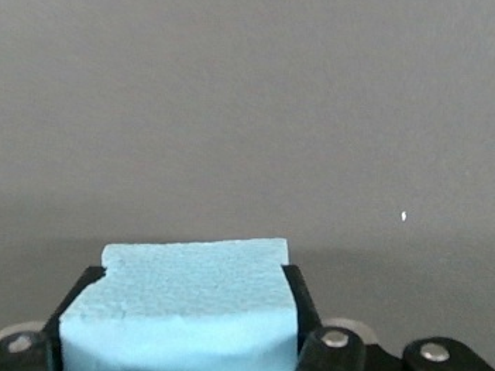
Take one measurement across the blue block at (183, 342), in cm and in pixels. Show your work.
Real size ~ 5.0 cm
Opposite edges: (63, 347), (295, 339)
Apparent size = sqrt((295 - 63)**2 + (347 - 339)**2) = 232 px
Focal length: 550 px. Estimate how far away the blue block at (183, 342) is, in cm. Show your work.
Depth = focal length * real size / apparent size = 550 * 5.0 / 232 = 11.9 cm
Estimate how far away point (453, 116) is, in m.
0.224
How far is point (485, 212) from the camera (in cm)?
22.4
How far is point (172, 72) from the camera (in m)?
0.229
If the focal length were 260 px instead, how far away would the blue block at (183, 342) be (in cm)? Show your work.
Depth = focal length * real size / apparent size = 260 * 5.0 / 232 = 5.6 cm
